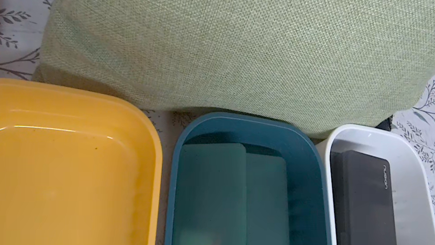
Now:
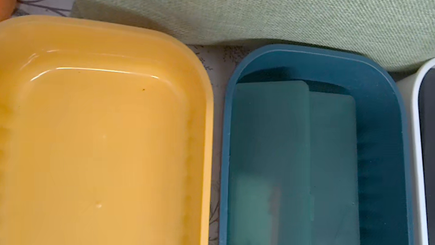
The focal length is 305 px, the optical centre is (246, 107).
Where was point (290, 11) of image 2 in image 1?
[229, 87]
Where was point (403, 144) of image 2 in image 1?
[323, 198]
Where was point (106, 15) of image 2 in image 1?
[67, 81]
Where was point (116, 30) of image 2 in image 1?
[77, 95]
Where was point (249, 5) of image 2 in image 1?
[196, 81]
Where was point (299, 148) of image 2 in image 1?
[236, 203]
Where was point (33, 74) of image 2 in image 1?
out of view
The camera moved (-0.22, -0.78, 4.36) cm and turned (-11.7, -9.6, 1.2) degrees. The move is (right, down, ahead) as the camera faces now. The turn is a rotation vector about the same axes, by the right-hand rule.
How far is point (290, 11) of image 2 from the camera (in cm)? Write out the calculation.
Same point in image 1: (229, 87)
Lens distortion: small, but non-square pixels can throw off triangulation
Depth ≈ 21.1 cm
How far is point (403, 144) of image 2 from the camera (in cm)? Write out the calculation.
Same point in image 1: (323, 198)
Lens distortion: small, but non-square pixels can throw off triangulation
Depth ≈ 26.2 cm
